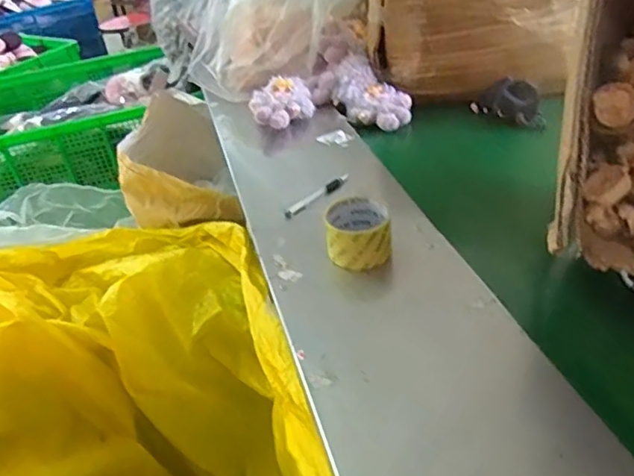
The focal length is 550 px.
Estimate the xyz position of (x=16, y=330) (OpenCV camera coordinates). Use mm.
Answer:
(-408, 125, 747)

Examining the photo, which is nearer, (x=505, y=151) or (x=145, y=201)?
(x=505, y=151)

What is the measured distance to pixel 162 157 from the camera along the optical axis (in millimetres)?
1562

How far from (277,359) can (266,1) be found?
79.6 cm

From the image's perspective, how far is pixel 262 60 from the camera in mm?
1122

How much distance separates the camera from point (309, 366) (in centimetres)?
57.6

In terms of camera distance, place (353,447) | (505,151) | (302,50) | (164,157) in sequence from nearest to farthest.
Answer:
(353,447) < (505,151) < (302,50) < (164,157)

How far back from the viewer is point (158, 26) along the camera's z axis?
62.41 inches

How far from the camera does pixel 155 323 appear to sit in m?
0.844

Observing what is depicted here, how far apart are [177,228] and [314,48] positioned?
1.502 ft

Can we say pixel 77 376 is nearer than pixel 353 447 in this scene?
No

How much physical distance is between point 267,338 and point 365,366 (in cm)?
19.0

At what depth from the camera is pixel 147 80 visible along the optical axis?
193.4cm

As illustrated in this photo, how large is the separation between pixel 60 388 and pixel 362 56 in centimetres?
81.9

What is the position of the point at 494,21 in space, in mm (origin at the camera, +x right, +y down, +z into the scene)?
(323, -396, 1005)

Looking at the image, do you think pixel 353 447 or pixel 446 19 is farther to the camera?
pixel 446 19

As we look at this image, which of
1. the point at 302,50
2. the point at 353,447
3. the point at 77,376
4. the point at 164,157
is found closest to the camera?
the point at 353,447

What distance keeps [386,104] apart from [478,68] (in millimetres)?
190

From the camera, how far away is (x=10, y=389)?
773 mm

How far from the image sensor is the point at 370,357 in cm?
57.9

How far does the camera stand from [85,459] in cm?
79.6

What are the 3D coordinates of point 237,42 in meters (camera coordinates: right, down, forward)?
(-0.168, -0.413, 1.162)

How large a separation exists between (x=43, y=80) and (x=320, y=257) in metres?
1.922
